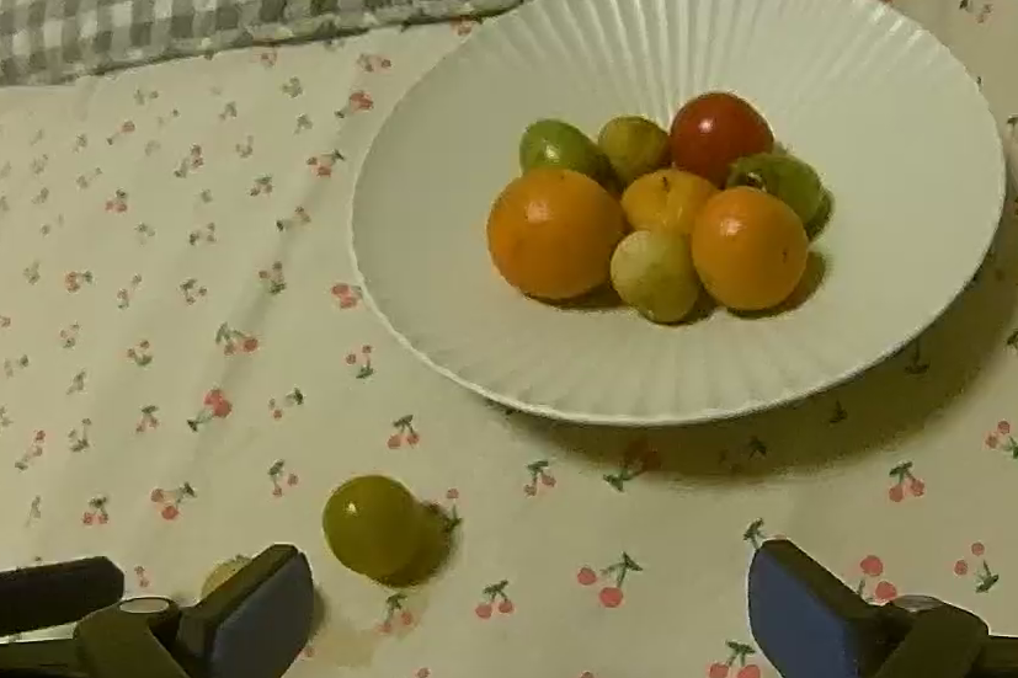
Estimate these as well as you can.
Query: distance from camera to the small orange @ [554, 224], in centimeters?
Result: ~26.7 cm.
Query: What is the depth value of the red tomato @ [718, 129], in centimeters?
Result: ~29.0 cm.
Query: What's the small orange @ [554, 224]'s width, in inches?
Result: ~1.5 in.
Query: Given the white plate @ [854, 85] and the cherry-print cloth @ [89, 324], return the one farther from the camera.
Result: The cherry-print cloth.
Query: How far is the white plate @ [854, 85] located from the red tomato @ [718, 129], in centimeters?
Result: ~5.8 cm.
